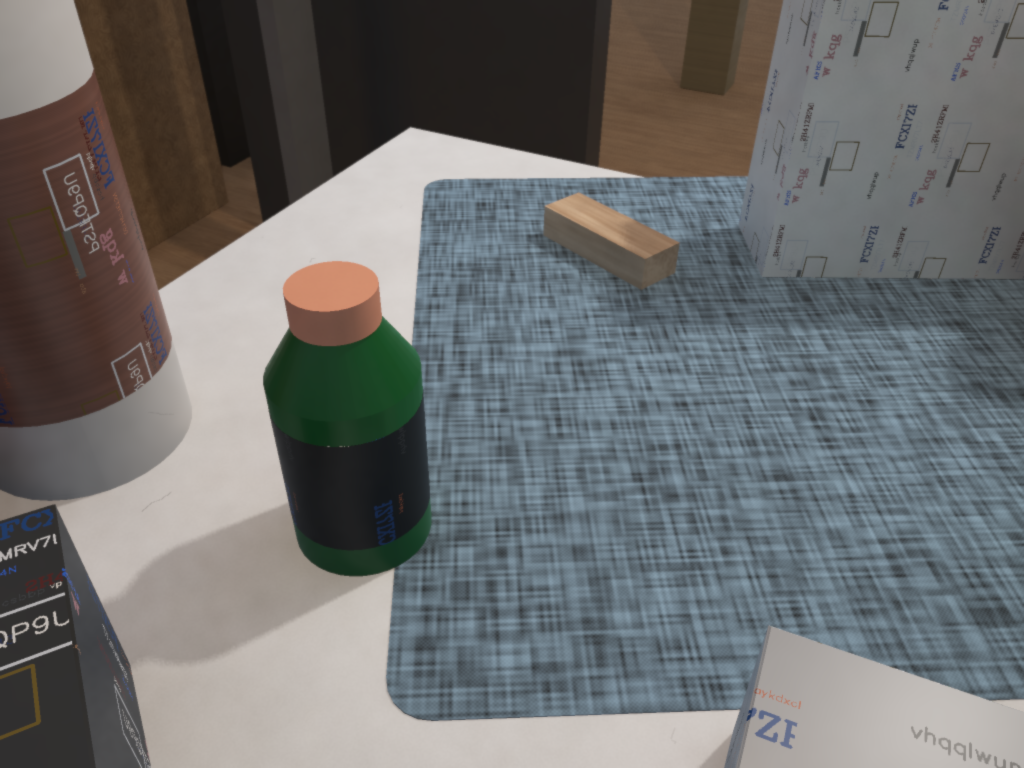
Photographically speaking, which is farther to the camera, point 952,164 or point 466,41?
point 466,41

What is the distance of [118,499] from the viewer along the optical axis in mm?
346

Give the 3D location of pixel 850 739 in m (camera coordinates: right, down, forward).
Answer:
(0.083, 0.088, 0.208)

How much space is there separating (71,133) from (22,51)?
0.097 feet

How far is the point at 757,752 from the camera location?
20.5cm

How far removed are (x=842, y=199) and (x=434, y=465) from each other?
0.881ft

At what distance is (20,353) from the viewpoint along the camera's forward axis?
11.85 inches

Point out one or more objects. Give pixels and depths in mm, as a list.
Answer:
- bottle (349,424): 270 mm

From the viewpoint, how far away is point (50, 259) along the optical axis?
0.947ft

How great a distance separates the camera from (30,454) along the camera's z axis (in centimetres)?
32.9

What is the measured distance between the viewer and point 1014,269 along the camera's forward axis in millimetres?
485

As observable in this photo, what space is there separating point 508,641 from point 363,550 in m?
0.062

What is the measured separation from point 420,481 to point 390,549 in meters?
0.028

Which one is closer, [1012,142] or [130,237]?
[130,237]

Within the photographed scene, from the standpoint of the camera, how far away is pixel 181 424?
37.3cm

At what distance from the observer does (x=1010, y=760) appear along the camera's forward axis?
0.205 m

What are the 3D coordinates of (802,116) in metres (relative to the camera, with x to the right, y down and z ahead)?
(0.147, -0.136, 0.428)

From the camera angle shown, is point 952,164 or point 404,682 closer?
point 404,682
